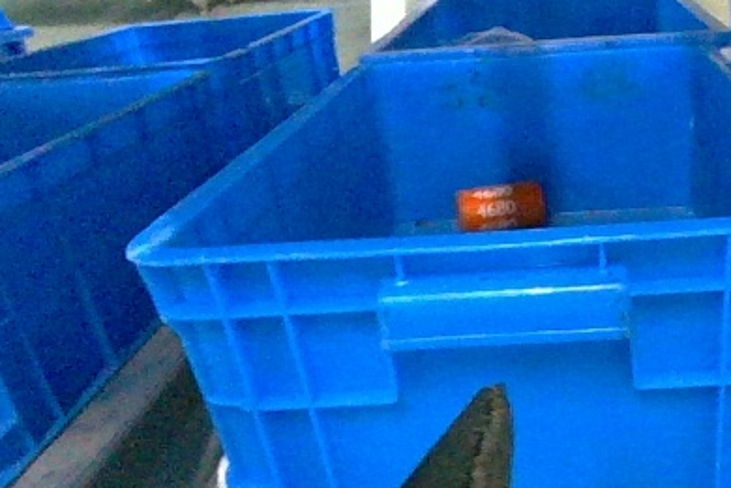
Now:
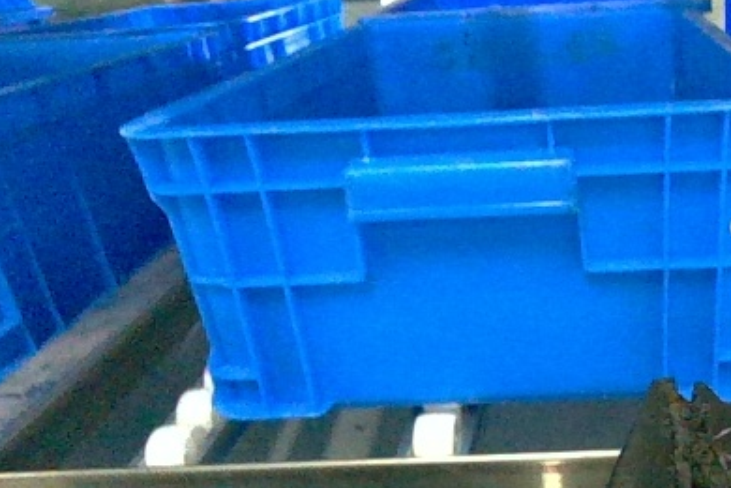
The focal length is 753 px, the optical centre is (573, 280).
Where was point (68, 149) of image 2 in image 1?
[61, 224]
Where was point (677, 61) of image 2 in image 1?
[697, 100]
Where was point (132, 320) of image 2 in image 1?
[137, 411]
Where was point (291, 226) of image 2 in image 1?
[317, 348]
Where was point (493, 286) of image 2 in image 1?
[536, 404]
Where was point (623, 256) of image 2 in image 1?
[676, 373]
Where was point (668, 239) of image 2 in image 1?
[725, 355]
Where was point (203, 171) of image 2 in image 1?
[220, 297]
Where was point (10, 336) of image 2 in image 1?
[7, 438]
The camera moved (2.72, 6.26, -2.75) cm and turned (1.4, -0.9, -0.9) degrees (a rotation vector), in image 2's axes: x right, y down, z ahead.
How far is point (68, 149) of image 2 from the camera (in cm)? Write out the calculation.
Same point in image 1: (61, 224)
Lens distortion: small
Without the rotation = (61, 224) rotated by (-1.4, 0.9, 0.9) degrees = (80, 235)
Shift in y = 235 - 149 = 86 px
Pixels from centre = 235 - 280 = -45 px
Depth = (focal length * move down - pixels from centre * move ahead) / shift = (753 * 6.26 - (-45) * (-2.75)) / 86 = (4713.78 - 123.75) / 86 = 4590.03 / 86 = 53.4 cm
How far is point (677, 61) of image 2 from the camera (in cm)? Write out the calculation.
Same point in image 1: (697, 100)
Lens distortion: small
Without the rotation = (697, 100) rotated by (-1.4, 0.9, 0.9) degrees = (711, 121)
Shift in y = 121 - 61 = 60 px
Pixels from centre = 121 - 280 = -159 px
Depth = (focal length * move down - pixels from centre * move ahead) / shift = (753 * 6.26 - (-159) * (-2.75)) / 60 = (4713.78 - 437.25) / 60 = 4276.53 / 60 = 71.3 cm
